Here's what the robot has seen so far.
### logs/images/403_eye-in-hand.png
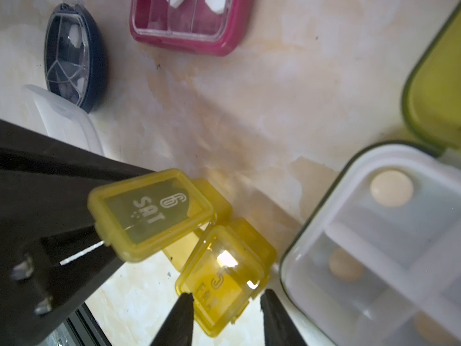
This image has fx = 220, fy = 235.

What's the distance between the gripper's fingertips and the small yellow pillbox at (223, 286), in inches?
Approximately 0.4 in
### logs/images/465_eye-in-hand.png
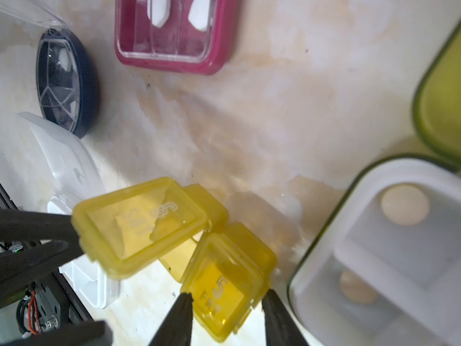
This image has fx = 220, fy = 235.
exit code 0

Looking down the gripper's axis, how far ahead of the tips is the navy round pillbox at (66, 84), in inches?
Approximately 4.1 in
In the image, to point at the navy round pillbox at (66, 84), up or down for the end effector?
Up
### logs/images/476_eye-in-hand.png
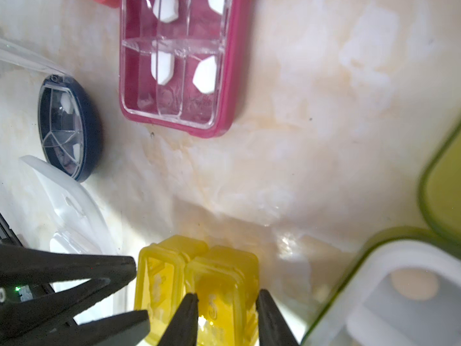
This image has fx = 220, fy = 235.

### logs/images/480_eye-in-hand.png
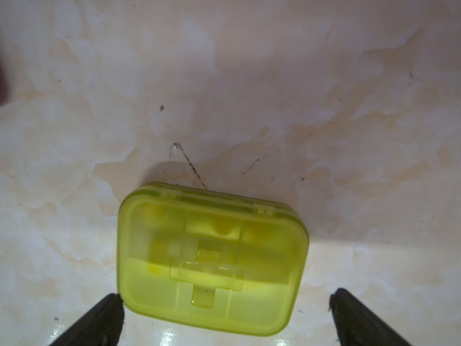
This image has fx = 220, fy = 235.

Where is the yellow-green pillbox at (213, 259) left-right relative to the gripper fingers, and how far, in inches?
Left 0.3 in
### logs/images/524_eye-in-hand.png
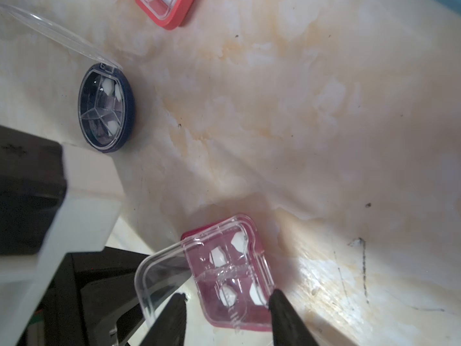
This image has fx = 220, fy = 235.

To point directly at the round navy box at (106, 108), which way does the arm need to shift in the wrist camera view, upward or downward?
Up
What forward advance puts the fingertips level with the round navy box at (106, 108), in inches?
Approximately 5.7 in
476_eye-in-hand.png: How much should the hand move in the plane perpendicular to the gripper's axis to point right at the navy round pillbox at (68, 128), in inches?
Left 4.6 in, then up 2.0 in
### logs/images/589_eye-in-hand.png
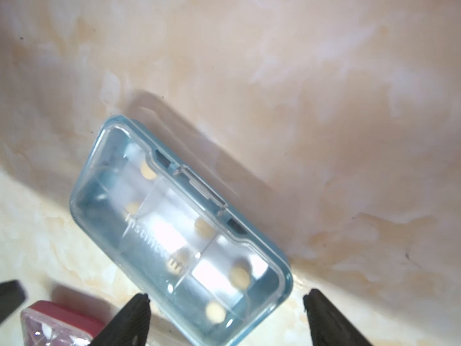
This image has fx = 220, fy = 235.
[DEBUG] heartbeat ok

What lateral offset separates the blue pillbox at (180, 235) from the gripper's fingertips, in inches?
Left 1.2 in
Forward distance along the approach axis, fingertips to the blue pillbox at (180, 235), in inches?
Approximately 1.6 in
